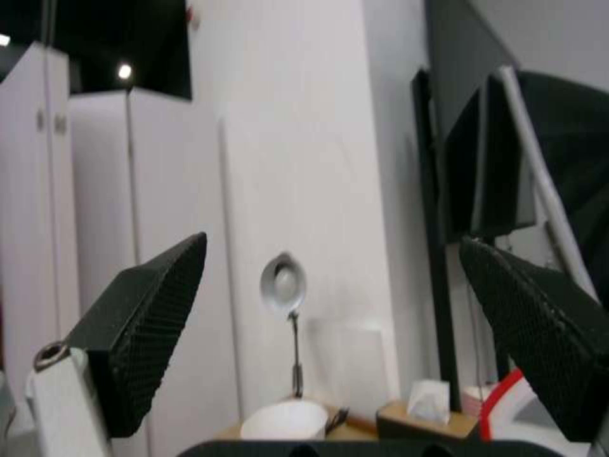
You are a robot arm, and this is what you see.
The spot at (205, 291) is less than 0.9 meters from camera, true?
no
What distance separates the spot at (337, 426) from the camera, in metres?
It's 0.888 meters away.
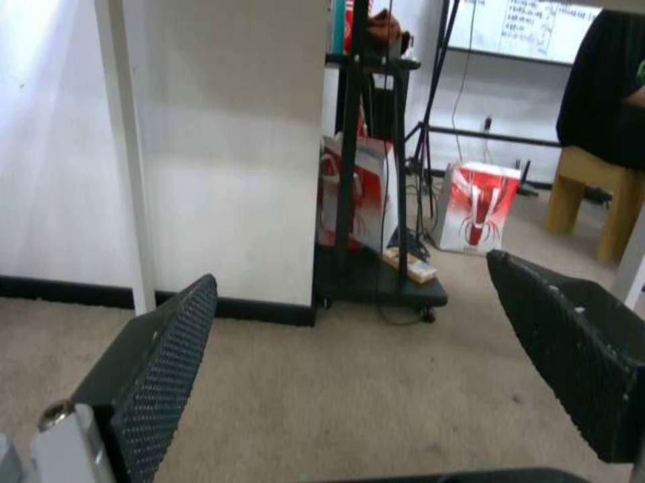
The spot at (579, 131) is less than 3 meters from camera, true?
yes
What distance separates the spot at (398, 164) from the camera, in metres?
It's 0.951 meters away.
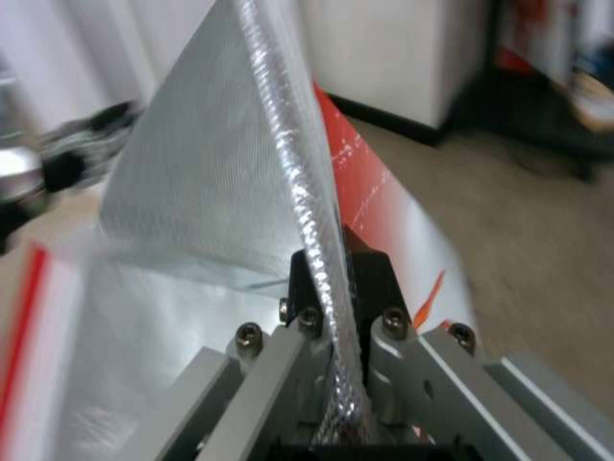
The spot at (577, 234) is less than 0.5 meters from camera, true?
no
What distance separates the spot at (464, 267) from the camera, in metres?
It's 0.699 meters away.
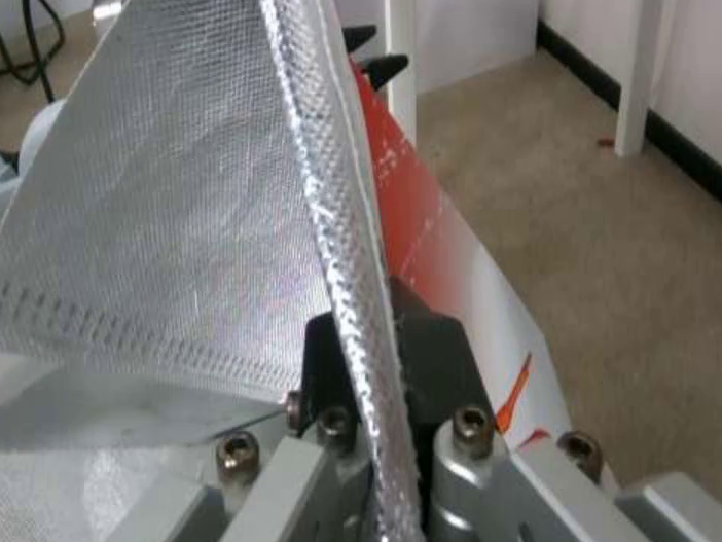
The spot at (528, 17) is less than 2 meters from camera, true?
yes
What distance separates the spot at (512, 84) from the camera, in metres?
It's 1.395 meters away.
